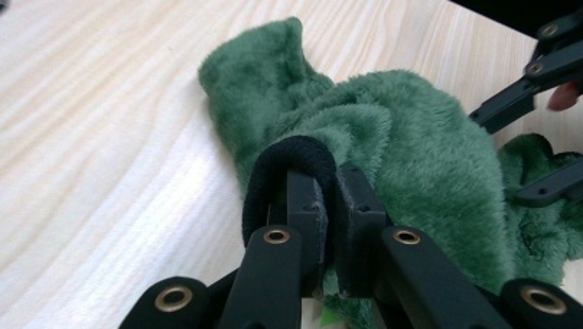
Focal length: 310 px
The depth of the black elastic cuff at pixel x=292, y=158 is ten centimetres.
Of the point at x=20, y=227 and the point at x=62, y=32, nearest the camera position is the point at x=20, y=227.
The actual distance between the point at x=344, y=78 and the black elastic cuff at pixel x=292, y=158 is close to fifteen centimetres.
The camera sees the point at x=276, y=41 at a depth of twenty centimetres.
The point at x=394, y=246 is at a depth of seven centimetres.
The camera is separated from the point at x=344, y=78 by twenty-three centimetres.
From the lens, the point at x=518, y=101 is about seventeen centimetres away.
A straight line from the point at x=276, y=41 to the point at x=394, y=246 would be sixteen centimetres long.
